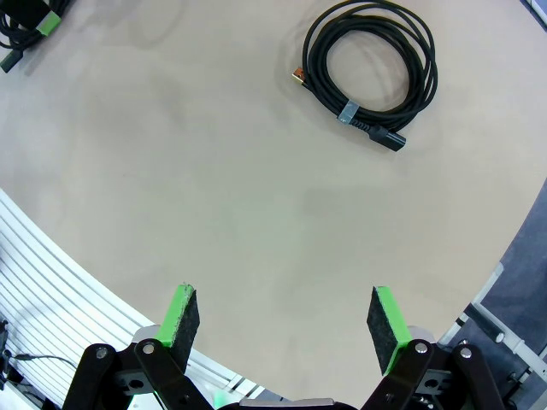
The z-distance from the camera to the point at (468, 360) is 80 millimeters.
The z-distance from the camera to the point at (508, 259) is 1246 millimeters.
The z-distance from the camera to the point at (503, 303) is 1300 millimeters.
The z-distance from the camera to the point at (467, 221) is 294 millimeters.
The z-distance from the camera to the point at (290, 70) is 267 millimeters.
